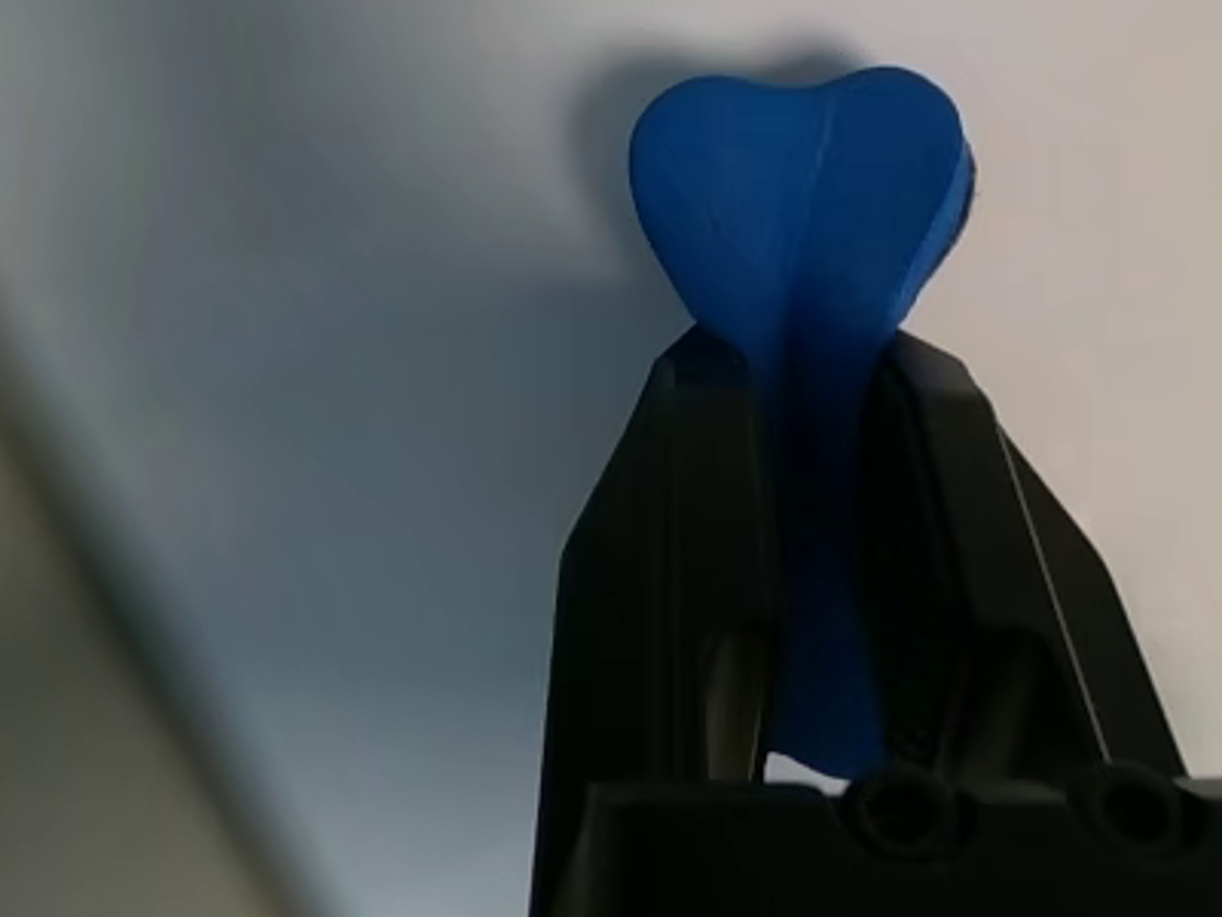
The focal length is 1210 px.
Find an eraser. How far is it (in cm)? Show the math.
Pixel: (808, 206)
Edge pixels: (797, 88), (834, 771)
Apparent size = sqrt((834 - 797)^2 + (771 - 88)^2) = 684 px
Physical size ≈ 7.3 cm
Distance = focal length * physical size / apparent size = 1210 * 7.3 / 684 = 12.9 cm
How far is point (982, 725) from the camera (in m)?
0.09
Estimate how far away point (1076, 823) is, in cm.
6.7
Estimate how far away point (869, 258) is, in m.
0.13
